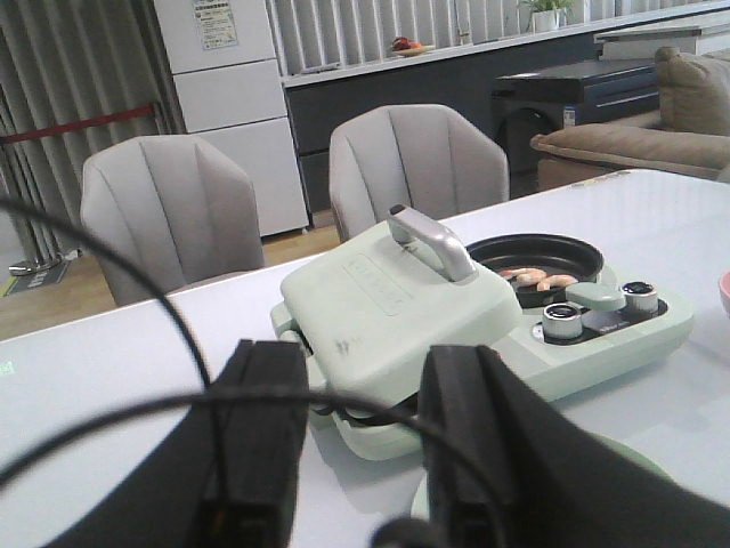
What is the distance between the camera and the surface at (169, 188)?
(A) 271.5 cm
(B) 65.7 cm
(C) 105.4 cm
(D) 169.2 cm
(D) 169.2 cm
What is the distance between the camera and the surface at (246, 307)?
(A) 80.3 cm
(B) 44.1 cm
(A) 80.3 cm
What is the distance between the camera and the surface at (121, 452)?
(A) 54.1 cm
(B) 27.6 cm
(A) 54.1 cm
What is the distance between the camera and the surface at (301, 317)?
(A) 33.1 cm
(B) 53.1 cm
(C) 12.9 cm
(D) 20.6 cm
(B) 53.1 cm
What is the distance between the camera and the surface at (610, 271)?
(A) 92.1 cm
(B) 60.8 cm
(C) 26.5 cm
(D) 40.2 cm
(B) 60.8 cm
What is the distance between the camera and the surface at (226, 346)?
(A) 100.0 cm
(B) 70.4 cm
(B) 70.4 cm
